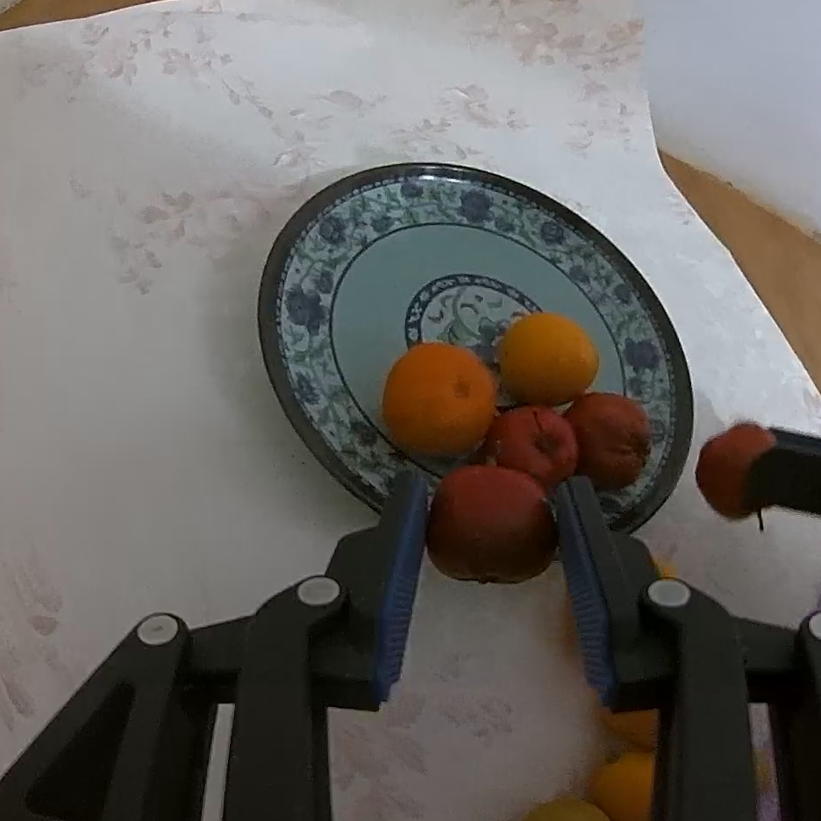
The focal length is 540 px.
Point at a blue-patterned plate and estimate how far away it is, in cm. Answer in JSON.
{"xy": [399, 257], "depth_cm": 21.8}
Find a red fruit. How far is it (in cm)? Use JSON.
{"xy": [491, 530], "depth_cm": 11.8}
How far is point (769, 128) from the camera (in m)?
0.379
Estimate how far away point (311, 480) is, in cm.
15.9
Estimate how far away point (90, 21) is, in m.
0.191
